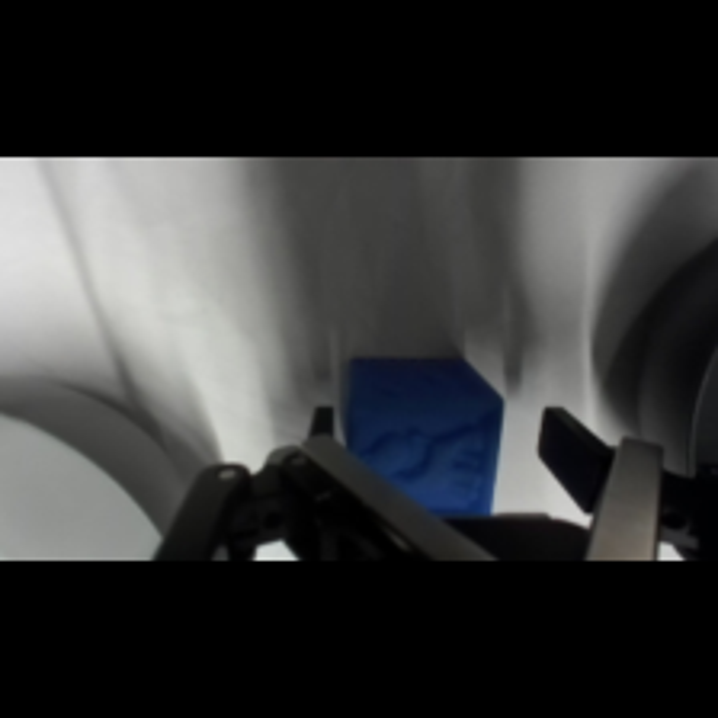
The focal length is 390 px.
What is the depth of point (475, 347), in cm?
18.0
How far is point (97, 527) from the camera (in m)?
0.200
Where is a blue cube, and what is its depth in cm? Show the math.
Position in the image: (424, 431)
Endpoints: (347, 437), (498, 437)
Apparent span = 498 - 347 = 151 px
Physical span ~ 5.5 cm
Distance from the camera = focal length * physical span / apparent span = 390 * 5.5 / 151 = 14.2 cm
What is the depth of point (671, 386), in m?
0.149
